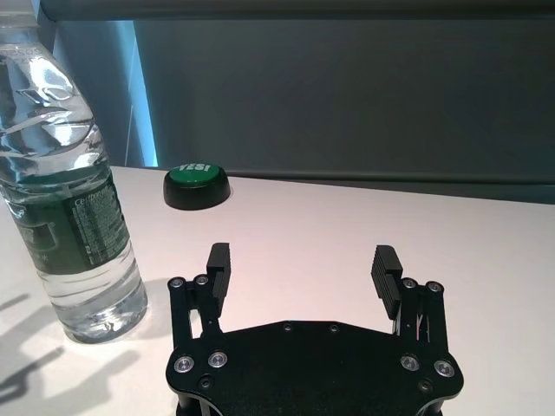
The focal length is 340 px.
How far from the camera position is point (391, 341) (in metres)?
0.108

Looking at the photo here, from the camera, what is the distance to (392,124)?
0.964 m

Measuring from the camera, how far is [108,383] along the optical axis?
0.227m

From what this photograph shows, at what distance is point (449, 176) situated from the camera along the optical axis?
805mm

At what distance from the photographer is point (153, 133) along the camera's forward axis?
1.043m

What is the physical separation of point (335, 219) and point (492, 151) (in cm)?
81.5

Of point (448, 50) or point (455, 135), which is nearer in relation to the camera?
point (448, 50)

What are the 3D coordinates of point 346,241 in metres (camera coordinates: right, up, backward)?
(0.072, -0.032, -0.368)

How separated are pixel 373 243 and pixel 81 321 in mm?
275

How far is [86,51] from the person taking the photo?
78.3 centimetres

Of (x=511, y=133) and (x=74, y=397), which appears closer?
(x=74, y=397)

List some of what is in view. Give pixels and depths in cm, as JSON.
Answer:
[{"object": "green button", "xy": [197, 184], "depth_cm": 41.8}]

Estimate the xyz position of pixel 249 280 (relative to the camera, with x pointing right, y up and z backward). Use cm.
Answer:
(-2.8, -6.3, -31.6)

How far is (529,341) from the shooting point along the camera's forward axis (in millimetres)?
256

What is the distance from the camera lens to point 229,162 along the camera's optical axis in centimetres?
105.9

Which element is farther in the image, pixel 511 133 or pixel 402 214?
pixel 511 133

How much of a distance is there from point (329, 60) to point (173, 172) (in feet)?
2.075

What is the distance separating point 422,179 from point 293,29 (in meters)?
0.494
